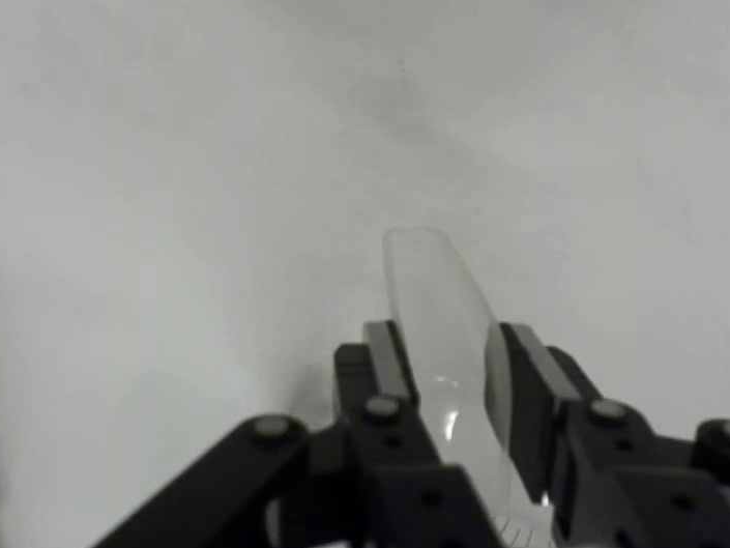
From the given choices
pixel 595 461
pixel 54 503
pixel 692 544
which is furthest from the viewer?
pixel 54 503

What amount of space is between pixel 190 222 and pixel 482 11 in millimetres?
110

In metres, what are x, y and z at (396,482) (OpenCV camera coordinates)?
(0.004, 0.028, 0.101)

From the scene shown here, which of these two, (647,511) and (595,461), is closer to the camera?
(647,511)

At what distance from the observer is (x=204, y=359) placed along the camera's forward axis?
0.256m

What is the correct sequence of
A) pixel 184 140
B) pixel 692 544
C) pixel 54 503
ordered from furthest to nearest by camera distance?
pixel 54 503 → pixel 184 140 → pixel 692 544

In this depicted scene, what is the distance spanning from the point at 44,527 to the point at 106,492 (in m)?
0.027

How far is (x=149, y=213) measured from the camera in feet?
0.773

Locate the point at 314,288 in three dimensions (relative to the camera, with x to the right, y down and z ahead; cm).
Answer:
(-1.7, 0.5, 25.3)

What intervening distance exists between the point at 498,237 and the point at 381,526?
17.3 cm

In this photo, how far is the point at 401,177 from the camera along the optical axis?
0.246 meters

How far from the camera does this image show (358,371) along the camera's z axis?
15.0 centimetres

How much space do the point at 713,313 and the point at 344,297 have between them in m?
0.135

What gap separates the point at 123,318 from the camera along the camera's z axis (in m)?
0.246

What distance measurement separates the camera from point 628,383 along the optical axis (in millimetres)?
289

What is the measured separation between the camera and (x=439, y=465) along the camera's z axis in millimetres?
107

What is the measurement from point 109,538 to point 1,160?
0.547ft

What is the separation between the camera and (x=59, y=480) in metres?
0.263

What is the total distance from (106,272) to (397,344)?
0.396ft

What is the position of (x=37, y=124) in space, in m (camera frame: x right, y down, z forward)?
(-0.098, -0.045, 0.222)

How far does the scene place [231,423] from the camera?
10.41 inches

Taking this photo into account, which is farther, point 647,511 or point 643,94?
point 643,94

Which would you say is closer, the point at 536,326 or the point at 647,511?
the point at 647,511
